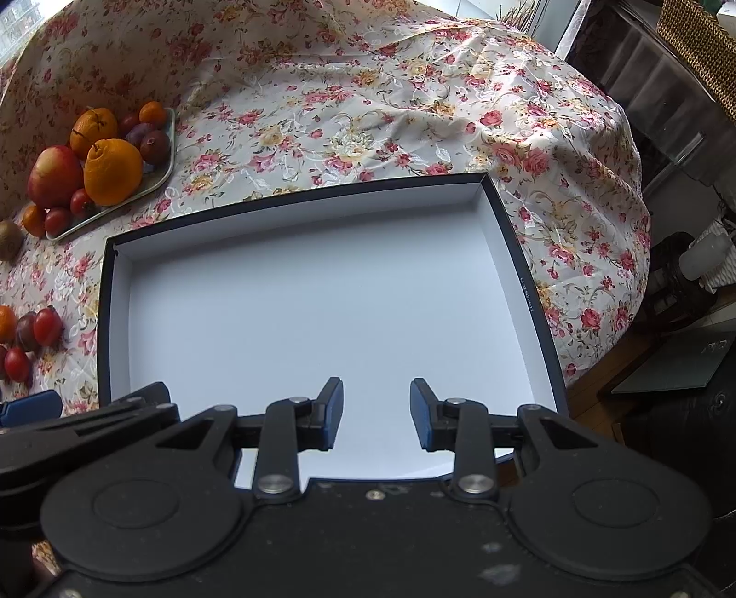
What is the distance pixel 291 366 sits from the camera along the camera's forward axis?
0.781 ft

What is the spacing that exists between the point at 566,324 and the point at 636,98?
416 mm

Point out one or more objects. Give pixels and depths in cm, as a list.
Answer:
- box [294,196]: 24.4 cm

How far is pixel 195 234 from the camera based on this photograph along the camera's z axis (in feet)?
0.811

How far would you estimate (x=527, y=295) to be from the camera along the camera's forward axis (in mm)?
240

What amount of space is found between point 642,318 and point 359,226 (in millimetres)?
842

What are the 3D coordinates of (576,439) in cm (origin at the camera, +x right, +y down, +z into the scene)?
(4.8, 3.4, 6.9)

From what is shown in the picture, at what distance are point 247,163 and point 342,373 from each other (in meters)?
0.219

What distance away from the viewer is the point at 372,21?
383mm

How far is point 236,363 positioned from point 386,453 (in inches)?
4.98

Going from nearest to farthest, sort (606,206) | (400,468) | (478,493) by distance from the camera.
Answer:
(478,493)
(400,468)
(606,206)

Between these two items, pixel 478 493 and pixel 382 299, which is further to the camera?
pixel 382 299

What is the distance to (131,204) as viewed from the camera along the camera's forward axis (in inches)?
11.00

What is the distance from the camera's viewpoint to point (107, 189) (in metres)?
0.243

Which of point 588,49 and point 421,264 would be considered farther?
point 588,49

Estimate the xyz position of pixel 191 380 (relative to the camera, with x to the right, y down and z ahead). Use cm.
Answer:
(-14.0, 5.9, 22.7)

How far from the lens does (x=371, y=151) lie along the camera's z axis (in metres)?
0.310

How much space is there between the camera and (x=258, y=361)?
0.237m
